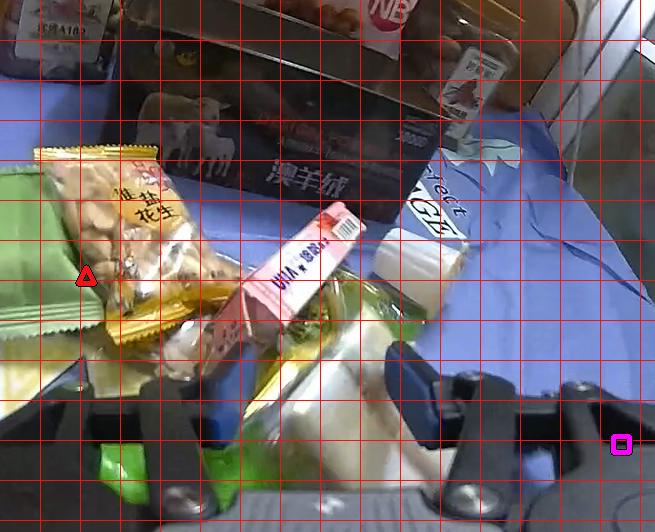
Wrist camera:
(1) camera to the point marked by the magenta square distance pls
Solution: From the viewpoint of this photo, the point marked by the magenta square is 7.7 centimeters away.
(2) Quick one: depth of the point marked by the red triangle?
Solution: In camera coordinates, the point marked by the red triangle has a depth of 16.8 centimeters.
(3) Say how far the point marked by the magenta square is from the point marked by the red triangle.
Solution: Measured in 3D, the distance from the point marked by the magenta square to the point marked by the red triangle is 17.5 centimeters.
